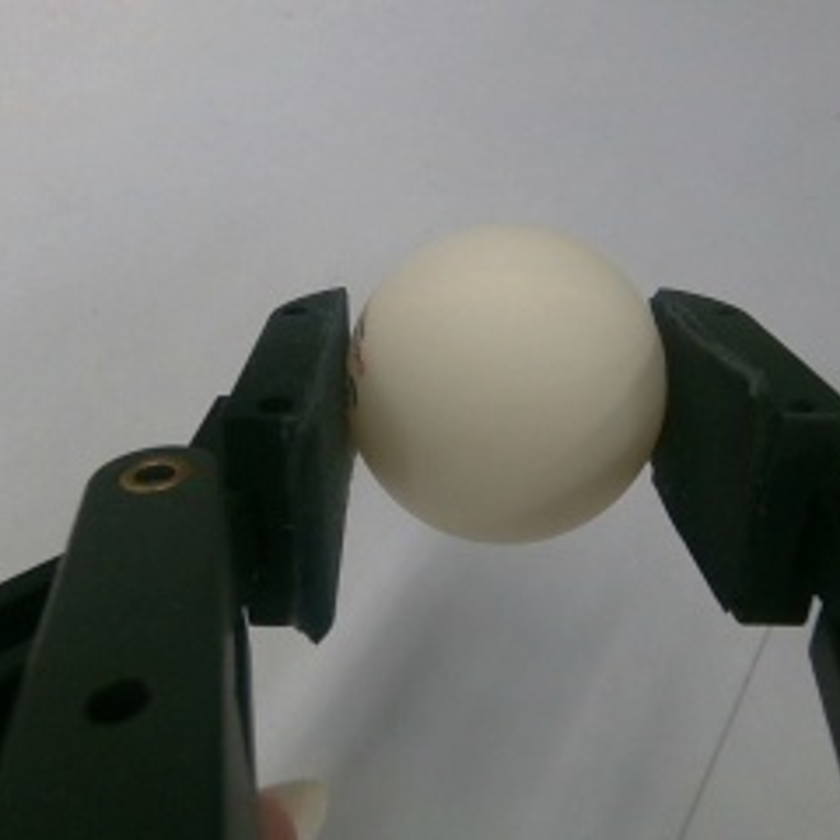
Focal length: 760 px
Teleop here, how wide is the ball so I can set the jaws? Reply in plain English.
About 4.3 cm, judging by the image.

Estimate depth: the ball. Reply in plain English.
Its depth is about 9.8 cm.

